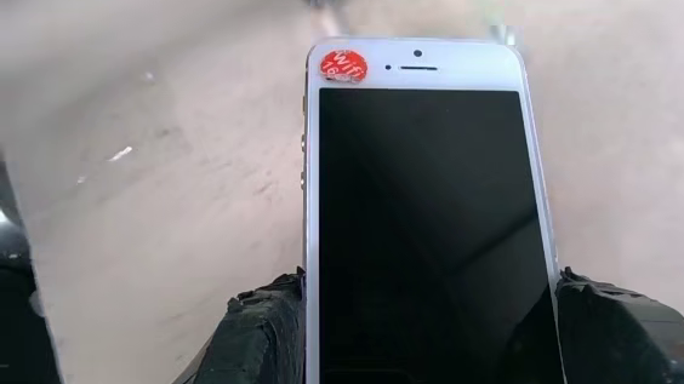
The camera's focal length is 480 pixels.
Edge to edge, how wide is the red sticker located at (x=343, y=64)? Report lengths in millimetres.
About 11 millimetres.
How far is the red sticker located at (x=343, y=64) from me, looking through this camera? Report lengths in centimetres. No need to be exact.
About 11 centimetres.
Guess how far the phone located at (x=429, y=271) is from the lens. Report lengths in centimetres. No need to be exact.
About 10 centimetres.
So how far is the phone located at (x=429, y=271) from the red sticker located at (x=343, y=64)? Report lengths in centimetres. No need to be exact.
About 6 centimetres.
